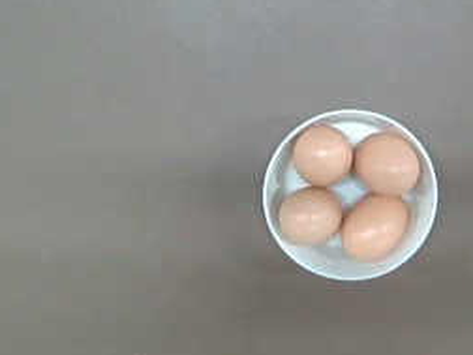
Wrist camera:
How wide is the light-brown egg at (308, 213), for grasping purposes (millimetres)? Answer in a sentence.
To fit around the light-brown egg at (308, 213), the fingers should spread 43mm.
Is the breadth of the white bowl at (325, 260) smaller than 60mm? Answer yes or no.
no
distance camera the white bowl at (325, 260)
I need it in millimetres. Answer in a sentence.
From the viewpoint of this photo, the white bowl at (325, 260) is 510mm away.
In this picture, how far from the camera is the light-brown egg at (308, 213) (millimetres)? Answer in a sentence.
From the viewpoint of this photo, the light-brown egg at (308, 213) is 495mm away.
